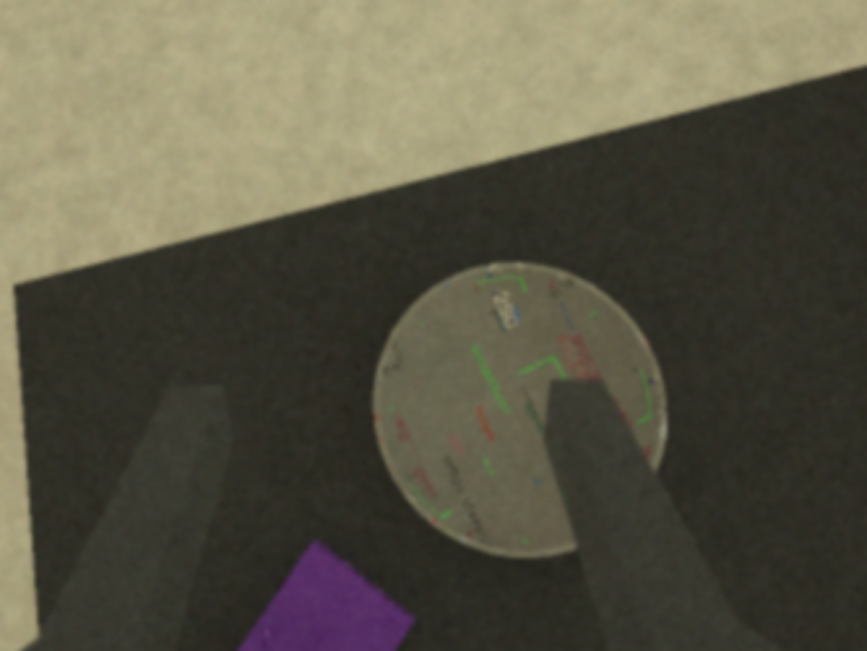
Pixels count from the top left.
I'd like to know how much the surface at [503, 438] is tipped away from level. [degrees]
0

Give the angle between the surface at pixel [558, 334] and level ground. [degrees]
31

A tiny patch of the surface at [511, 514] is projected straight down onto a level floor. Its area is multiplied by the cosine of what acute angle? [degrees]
37

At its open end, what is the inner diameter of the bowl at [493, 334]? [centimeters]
18

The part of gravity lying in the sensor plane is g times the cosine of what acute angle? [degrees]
78

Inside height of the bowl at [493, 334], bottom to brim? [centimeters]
5

